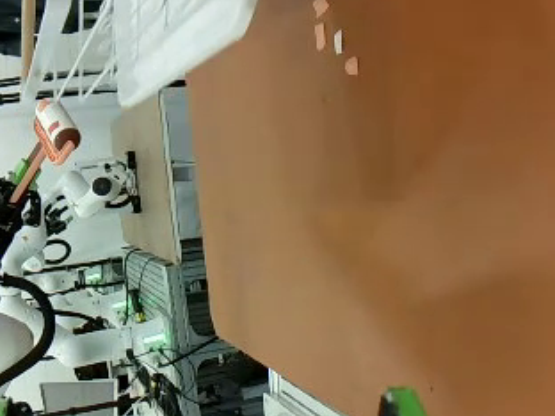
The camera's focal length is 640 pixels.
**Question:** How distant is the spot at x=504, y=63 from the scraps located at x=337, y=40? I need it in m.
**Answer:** roughly 0.268 meters

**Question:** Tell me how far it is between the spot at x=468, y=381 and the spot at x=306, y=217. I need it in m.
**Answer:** roughly 0.344 meters

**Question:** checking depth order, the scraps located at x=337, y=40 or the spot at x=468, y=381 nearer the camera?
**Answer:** the spot at x=468, y=381

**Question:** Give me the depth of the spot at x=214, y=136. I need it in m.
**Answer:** roughly 1.147 meters

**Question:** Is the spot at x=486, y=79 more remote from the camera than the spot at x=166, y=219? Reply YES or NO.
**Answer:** NO

